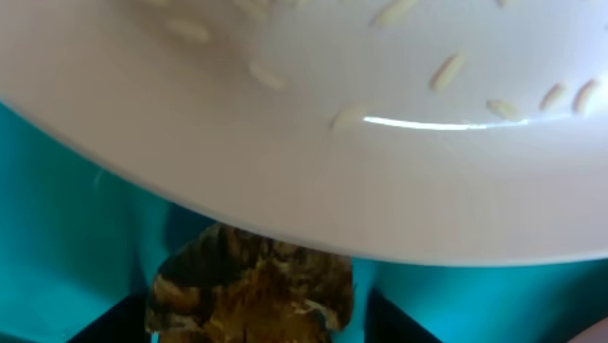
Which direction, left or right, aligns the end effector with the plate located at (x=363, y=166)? Going by the photo, right.
